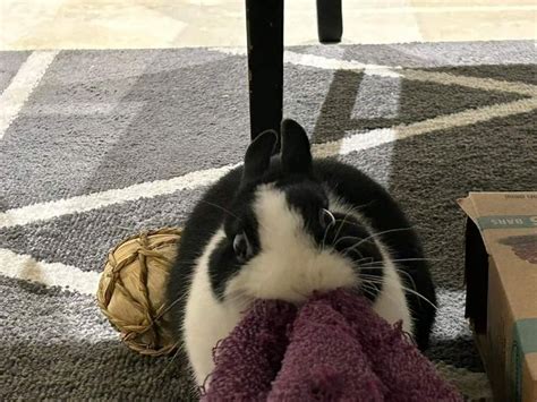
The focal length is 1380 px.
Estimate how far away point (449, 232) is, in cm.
112.9
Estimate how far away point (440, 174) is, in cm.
122.2
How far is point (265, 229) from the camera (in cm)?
78.4
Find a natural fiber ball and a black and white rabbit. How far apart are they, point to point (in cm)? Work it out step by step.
Natural fiber ball: at (141, 290), depth ≈ 97.9 cm
Black and white rabbit: at (292, 245), depth ≈ 76.9 cm
Difference across the image ≈ 11.1 cm
Depth difference = 97.9 - 76.9 = 21.0 cm
Distance = √(difference across the image² + depth difference²) = √(11.1² + 21.0²) = 23.8 cm
